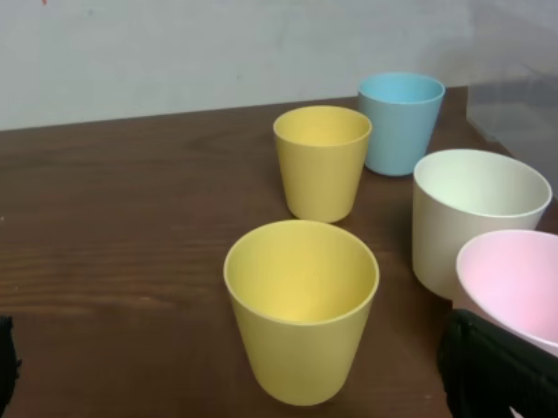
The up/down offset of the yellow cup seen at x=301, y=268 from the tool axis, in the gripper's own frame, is 9.4cm down.
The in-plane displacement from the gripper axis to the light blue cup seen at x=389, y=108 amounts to 14.8cm right and 4.2cm down.
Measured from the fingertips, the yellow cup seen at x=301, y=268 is 18.1cm away.
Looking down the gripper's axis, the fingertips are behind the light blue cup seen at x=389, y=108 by 30.0cm.
